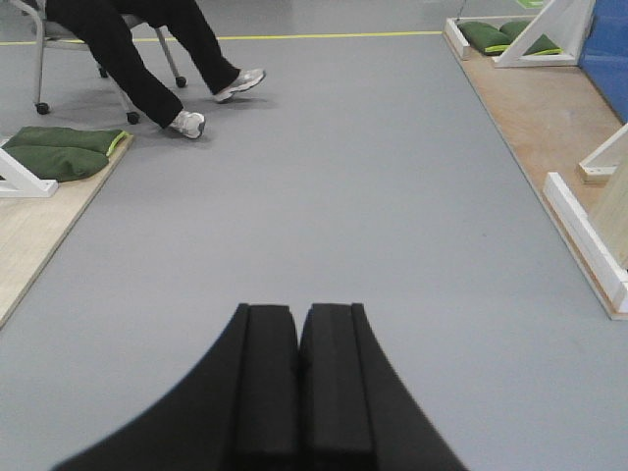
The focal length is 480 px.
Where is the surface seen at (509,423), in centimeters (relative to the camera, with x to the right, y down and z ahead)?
(41.5, 42.8, 98.3)

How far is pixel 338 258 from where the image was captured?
1411 mm

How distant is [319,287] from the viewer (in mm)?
1319

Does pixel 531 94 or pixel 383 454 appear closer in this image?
pixel 383 454

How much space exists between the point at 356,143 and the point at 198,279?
91.4cm

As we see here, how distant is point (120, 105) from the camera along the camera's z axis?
7.879 ft

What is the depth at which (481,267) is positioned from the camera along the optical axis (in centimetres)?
135.7

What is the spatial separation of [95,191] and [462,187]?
1.30 m

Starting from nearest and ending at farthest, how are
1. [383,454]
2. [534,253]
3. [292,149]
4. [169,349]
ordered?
1. [383,454]
2. [169,349]
3. [534,253]
4. [292,149]

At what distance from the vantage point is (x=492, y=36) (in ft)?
8.65

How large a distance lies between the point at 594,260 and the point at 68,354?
135.0 cm

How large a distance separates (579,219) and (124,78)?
1.68m

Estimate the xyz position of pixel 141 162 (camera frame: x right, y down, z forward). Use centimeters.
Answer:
(-64.1, -19.5, 193.4)

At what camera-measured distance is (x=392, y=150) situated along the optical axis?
1908 millimetres

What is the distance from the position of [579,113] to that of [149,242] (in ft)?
5.87

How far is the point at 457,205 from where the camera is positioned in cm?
159.4

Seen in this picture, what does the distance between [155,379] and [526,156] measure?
1471 millimetres

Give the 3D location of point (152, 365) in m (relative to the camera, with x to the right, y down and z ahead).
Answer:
(-0.351, 0.360, 1.136)

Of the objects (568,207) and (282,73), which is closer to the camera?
(568,207)

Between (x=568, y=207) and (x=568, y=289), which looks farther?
(x=568, y=207)

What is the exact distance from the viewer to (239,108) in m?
2.30

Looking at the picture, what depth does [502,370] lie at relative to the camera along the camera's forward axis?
1085 mm

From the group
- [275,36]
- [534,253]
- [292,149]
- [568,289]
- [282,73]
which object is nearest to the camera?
[568,289]
